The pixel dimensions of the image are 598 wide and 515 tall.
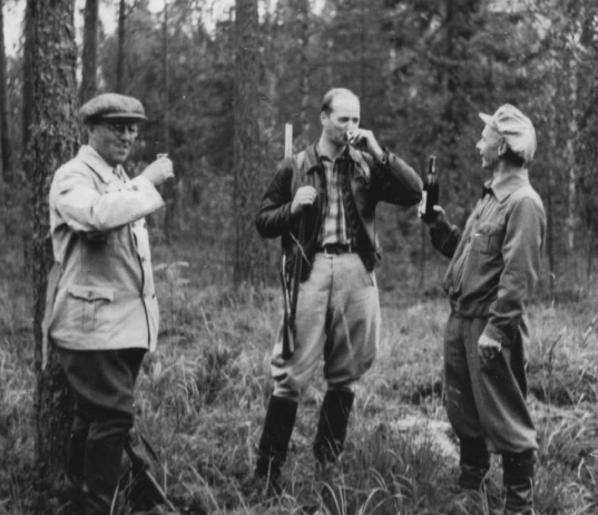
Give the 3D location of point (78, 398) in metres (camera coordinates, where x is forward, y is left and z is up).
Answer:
(4.02, 1.07, -0.68)

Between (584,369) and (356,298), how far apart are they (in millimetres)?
2943

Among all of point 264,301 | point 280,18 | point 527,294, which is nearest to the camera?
point 527,294

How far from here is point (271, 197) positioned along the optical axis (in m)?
4.97

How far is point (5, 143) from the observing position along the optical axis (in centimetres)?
2100

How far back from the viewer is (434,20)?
66.1ft

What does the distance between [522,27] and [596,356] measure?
57.2 feet

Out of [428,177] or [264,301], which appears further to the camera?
[264,301]

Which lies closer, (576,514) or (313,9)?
(576,514)

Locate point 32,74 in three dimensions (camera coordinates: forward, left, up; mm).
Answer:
(4658, 1489, 1026)

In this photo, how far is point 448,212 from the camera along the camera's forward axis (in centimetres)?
1548

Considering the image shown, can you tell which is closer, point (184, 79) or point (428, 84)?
point (428, 84)

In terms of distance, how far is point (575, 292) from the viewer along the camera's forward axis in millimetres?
11970

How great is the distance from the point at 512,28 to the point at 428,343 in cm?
1425

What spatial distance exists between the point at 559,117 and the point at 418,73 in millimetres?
6129

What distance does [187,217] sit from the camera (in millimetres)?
28547

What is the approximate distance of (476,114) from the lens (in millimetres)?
17069

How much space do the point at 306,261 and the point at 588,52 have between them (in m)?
9.72

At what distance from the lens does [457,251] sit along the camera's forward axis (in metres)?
4.63

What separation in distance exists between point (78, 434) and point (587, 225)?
12859 mm

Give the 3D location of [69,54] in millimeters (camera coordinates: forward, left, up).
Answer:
(4582, 1264, 1121)

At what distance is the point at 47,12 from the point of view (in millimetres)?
4530

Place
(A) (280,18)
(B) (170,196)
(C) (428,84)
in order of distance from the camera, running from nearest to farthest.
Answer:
(C) (428,84)
(A) (280,18)
(B) (170,196)
